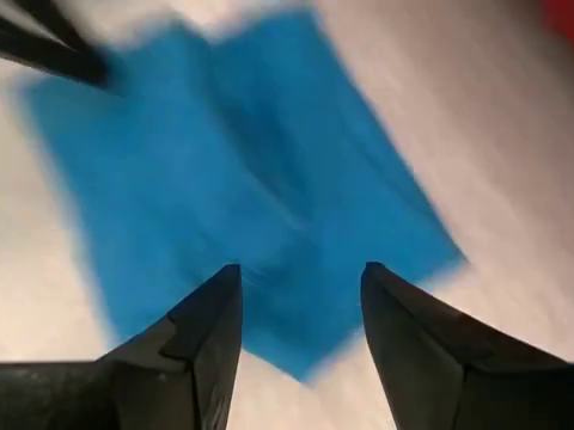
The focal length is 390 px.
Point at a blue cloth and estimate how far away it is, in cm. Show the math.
Pixel: (230, 165)
Endpoints: (173, 23), (316, 361)
Apparent span = √((316 − 173)² + (361 − 23)²) = 367 px
Actual span ≈ 19.2 cm
Distance = focal length × actual span / apparent span = 390 × 19.2 / 367 = 20.4 cm
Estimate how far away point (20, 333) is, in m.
0.199
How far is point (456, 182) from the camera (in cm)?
19.7
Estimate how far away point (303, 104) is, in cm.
20.5
